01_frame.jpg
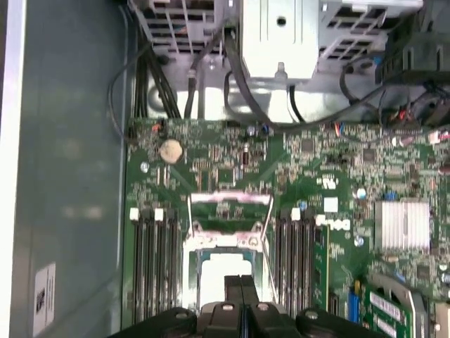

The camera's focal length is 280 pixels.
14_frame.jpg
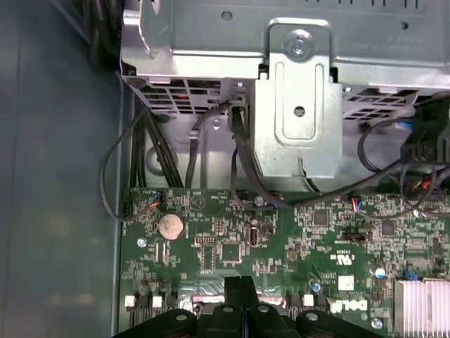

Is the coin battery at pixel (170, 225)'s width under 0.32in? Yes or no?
no
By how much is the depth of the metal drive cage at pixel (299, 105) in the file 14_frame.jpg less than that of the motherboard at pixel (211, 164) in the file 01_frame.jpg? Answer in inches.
3.9in
